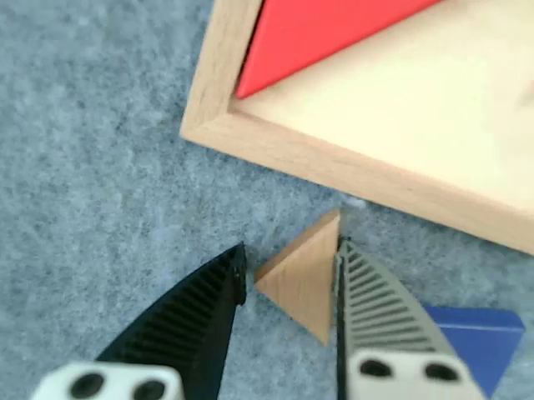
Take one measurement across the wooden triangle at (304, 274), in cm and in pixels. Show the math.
Real span: about 2.3 cm
Edges: (258, 269), (333, 277)
Span in pixels = sqrt((333 - 258)^2 + (277 - 269)^2) = 75 px
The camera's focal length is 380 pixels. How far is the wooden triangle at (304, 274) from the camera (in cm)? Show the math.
Distance from the camera = focal length * real span / span in pixels = 380 * 2.3 / 75 = 11.7 cm
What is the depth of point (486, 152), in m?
0.103
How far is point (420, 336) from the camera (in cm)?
8.2
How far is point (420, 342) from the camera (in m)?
0.080
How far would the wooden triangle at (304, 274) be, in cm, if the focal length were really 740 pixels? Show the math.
Distance from the camera = focal length * real span / span in pixels = 740 * 2.3 / 75 = 22.7 cm
